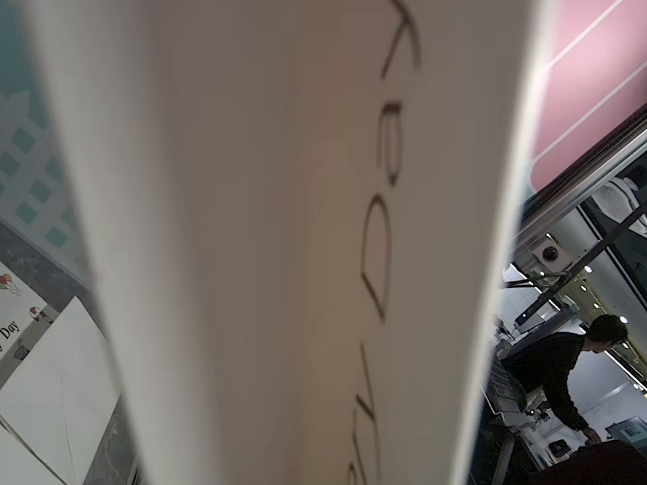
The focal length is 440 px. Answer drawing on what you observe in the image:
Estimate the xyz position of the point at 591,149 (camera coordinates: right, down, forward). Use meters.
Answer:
(0.420, -0.133, 0.784)

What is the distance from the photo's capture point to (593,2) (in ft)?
2.31

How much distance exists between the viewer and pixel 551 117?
2.485 ft

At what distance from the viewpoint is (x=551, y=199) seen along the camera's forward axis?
0.79 meters

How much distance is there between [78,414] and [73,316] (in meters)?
0.13

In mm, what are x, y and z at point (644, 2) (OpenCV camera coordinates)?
(439, -307, 714)

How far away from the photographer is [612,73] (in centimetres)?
74.6

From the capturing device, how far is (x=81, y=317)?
22.64 inches

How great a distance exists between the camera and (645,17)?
723 millimetres

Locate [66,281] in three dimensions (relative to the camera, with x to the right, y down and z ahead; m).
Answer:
(-0.411, 0.057, 0.657)

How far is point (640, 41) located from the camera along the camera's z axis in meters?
0.73

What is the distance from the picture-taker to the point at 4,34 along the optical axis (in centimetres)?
61.5

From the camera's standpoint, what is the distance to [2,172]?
0.68 meters
